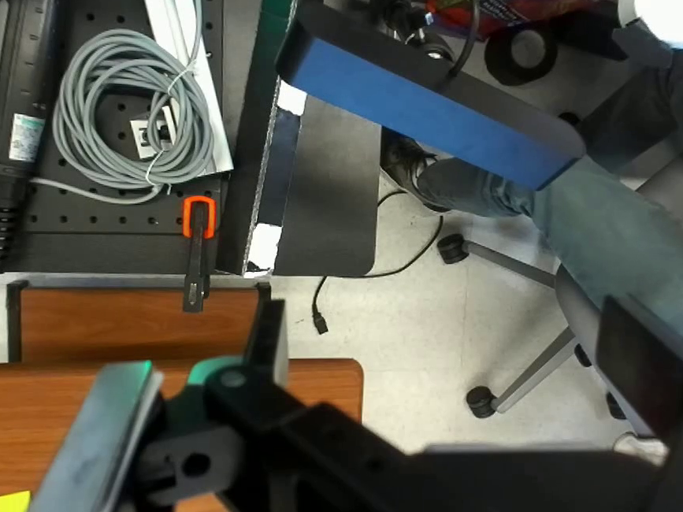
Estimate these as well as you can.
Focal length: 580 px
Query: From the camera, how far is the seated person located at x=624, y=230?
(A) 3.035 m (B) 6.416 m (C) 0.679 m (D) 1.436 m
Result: C
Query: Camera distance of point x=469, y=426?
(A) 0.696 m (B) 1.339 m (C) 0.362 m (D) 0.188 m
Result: B
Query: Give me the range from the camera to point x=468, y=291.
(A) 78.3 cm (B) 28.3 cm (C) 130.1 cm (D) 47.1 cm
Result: C
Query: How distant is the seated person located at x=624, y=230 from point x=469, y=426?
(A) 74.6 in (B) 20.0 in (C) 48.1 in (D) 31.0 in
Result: D
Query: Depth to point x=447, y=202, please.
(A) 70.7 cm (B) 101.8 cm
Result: B
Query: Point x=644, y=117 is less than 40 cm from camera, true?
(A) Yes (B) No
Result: B
